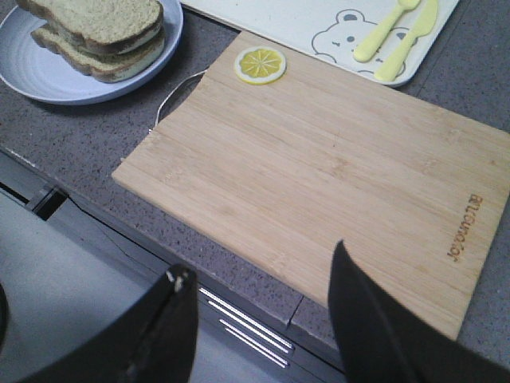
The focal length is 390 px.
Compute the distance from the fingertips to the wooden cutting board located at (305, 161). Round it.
approx. 0.27 m

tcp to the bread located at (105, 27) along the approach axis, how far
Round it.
approx. 0.36 m

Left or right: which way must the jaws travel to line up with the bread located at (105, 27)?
left

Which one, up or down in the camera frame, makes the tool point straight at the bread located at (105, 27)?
up

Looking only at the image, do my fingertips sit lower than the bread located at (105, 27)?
yes

